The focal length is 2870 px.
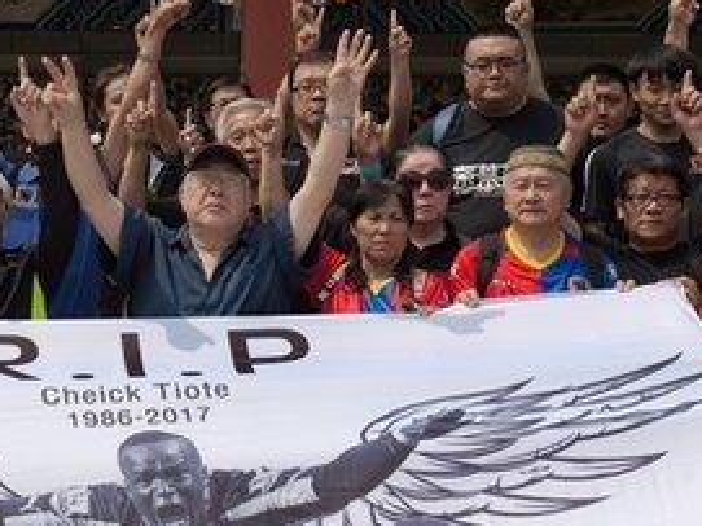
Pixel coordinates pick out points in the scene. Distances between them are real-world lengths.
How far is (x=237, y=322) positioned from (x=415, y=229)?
955 mm

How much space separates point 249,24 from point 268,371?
368 centimetres

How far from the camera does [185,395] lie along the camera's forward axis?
719 cm

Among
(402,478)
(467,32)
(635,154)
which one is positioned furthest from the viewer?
(467,32)

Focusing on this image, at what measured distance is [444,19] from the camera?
13750 mm

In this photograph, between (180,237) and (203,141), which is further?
(203,141)

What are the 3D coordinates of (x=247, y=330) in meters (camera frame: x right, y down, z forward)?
(-0.27, 0.17, 7.42)

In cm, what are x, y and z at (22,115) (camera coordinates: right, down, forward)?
(-88, -40, 766)

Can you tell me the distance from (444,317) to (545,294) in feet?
1.15

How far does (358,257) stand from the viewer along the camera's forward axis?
26.1 ft

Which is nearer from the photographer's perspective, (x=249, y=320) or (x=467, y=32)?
(x=249, y=320)

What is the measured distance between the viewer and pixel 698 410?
285 inches

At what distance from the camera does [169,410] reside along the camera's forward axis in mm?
7133

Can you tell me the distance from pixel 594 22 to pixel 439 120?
4883 millimetres

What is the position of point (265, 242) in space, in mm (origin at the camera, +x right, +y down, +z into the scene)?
(-229, -56, 7704)

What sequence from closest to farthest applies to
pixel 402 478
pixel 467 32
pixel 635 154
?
pixel 402 478
pixel 635 154
pixel 467 32

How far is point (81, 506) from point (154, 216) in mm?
1815

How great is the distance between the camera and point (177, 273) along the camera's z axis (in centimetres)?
766

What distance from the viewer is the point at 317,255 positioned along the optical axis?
804cm

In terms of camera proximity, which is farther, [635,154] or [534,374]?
[635,154]

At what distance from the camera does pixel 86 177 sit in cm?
758

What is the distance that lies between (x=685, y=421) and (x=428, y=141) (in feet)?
6.81

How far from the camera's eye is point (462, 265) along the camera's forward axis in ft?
26.1
